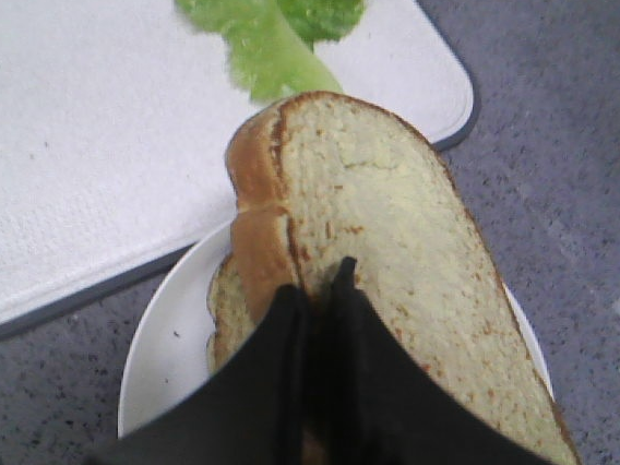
(1) For this image, determine the depth of the spot at column 7, row 25. (Unit: millimeters) Number only.
Solution: 278
(2) Quick one: the spot at column 570, row 293 or the spot at column 26, row 383, which is farther out from the camera?
Solution: spot at column 570, row 293
(3) Which is nearer to us in this shot, the spot at column 189, row 248 or the spot at column 405, row 209?
Solution: spot at column 405, row 209
(4) Give an estimate of the distance between the spot at column 347, row 451 and the spot at column 14, row 198. (Unit: millimeters) Number only.
Solution: 216
